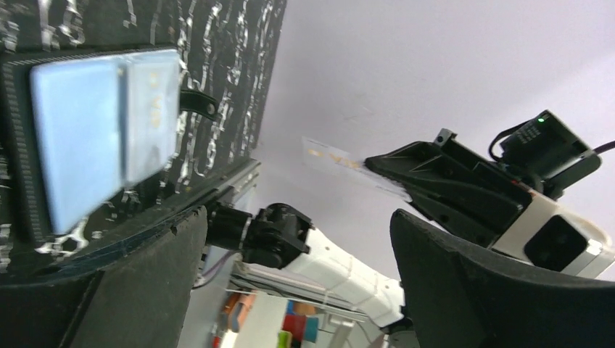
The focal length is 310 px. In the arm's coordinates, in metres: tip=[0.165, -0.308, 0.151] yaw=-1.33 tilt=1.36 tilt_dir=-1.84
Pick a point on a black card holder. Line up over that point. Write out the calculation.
Black card holder: at (18, 132)
Going straight down, the gripper lands at: (39, 149)
Offset right in the picture ≈ 0.005 m, ignoring height (the point only appears left of the landing spot because of the viewpoint)
Offset up in the picture ≈ 0.010 m
Picture right, in the arm's axes = (cos(yaw), sin(yaw)) = (cos(-1.33), sin(-1.33)) = (0.238, -0.971)
Picture up, in the arm's axes = (-sin(yaw), cos(yaw)) = (0.971, 0.238)
Move = offset right · picture right + offset up · picture up = 0.005 · (0.238, -0.971) + 0.010 · (0.971, 0.238) = (0.011, -0.002) m
Goal = tip + move = (0.165, -0.308) + (0.011, -0.002) = (0.176, -0.310) m
Length of the move = √(0.011² + (-0.002)²) = 0.011 m
Lined up before the move (within 0.02 m)? 0.011 < 0.02, so yes
